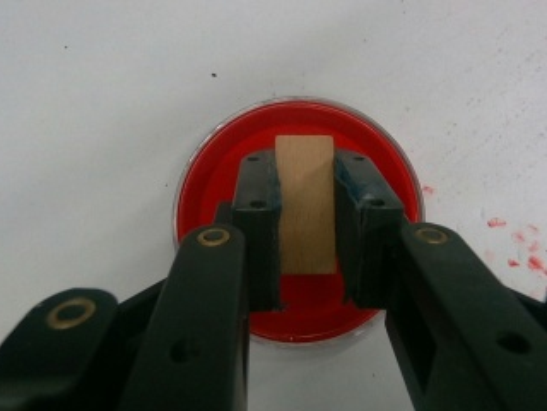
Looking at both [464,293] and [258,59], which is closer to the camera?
[464,293]

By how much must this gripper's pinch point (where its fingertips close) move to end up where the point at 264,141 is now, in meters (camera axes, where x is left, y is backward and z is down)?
(0.011, -0.015, -0.017)

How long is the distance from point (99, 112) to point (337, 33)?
0.094m

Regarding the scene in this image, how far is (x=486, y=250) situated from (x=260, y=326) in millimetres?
80

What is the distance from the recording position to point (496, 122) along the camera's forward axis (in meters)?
0.127

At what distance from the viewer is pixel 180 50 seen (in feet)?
0.465

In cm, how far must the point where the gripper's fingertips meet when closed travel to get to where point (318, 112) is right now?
2.8

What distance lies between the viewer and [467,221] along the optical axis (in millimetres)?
125

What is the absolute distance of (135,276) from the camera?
135mm

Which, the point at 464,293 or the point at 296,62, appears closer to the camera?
the point at 464,293

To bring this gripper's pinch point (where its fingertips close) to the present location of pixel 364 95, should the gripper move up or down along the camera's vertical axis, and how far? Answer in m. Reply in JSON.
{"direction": "up", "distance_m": 0.035}

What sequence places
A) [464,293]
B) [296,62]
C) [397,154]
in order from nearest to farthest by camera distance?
[464,293] < [397,154] < [296,62]

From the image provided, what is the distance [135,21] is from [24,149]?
65mm

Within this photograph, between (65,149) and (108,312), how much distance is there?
0.340 feet

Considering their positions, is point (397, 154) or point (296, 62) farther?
point (296, 62)

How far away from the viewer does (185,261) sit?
7.0 cm

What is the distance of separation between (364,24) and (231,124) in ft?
0.210

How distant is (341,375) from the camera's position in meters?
0.124

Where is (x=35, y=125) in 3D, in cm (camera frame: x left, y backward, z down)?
(9.2, -14.5, -3.1)

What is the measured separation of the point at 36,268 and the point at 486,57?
0.181 m

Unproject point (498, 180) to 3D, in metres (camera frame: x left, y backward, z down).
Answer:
(-0.077, -0.125, -0.009)

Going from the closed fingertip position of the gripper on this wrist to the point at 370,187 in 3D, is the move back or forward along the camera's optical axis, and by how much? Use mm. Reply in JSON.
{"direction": "back", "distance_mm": 21}

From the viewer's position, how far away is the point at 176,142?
13.8cm

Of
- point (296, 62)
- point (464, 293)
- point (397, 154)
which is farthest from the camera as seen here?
point (296, 62)

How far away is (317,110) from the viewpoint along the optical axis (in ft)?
0.388

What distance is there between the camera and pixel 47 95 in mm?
145

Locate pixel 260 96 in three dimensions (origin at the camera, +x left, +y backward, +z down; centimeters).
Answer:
(0.5, -13.6, -4.0)
